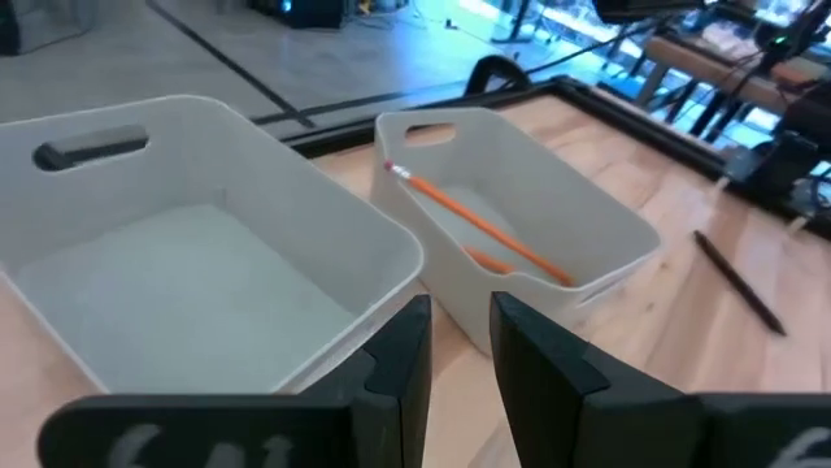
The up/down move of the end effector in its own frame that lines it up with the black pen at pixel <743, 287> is 5.2in down.
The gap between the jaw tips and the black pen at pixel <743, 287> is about 17.3in.
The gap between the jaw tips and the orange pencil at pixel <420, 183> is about 8.0in.
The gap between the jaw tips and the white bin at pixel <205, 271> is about 8.4in.
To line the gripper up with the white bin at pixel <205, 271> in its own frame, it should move 5.8in left and 2.2in down.
